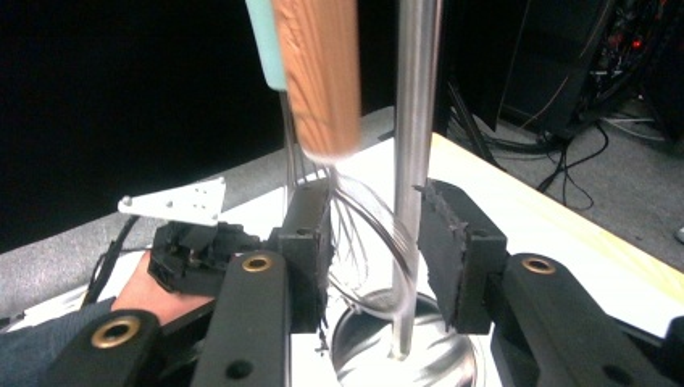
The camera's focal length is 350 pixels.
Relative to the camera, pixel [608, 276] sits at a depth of 370mm.
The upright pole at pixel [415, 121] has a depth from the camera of 158mm.
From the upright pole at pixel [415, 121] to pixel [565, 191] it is 1491mm.
